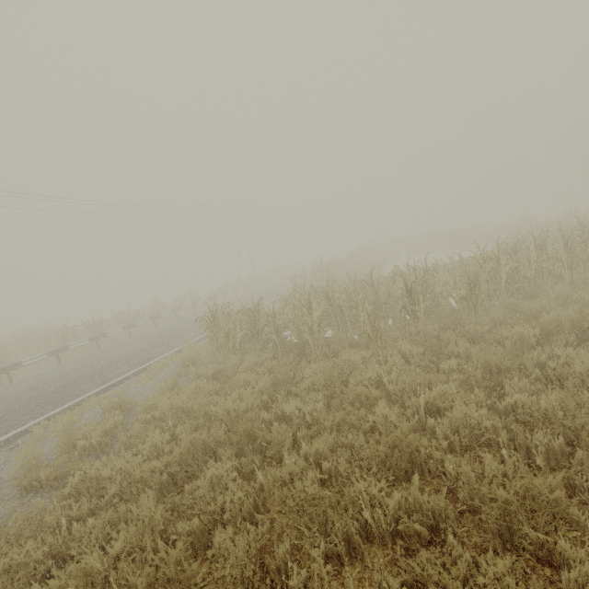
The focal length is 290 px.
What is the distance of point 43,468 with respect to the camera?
523cm

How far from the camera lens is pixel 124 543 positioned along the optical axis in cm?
300

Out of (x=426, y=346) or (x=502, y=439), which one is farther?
(x=426, y=346)

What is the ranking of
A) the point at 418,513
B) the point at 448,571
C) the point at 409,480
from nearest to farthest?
1. the point at 448,571
2. the point at 418,513
3. the point at 409,480

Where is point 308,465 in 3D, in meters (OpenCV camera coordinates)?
(0.19, 2.29, 3.95)

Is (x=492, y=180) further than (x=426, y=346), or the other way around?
(x=492, y=180)

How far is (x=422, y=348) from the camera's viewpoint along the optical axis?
20.4ft

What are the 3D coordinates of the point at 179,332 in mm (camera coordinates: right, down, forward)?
(-5745, 1915, 14766)

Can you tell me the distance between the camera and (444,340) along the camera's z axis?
601 cm

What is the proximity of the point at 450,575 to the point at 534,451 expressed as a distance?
174 centimetres

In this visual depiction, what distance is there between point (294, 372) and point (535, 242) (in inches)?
312

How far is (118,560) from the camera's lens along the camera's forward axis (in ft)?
10.7

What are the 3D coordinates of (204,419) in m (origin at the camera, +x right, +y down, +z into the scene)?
(-1.63, 2.26, 5.34)

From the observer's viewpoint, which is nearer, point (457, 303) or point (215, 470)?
point (215, 470)

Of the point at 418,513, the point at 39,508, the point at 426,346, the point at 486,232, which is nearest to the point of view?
the point at 418,513

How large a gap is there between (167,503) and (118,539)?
601 mm

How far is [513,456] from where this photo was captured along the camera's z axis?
3.31 meters

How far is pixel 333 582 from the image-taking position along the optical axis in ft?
7.89
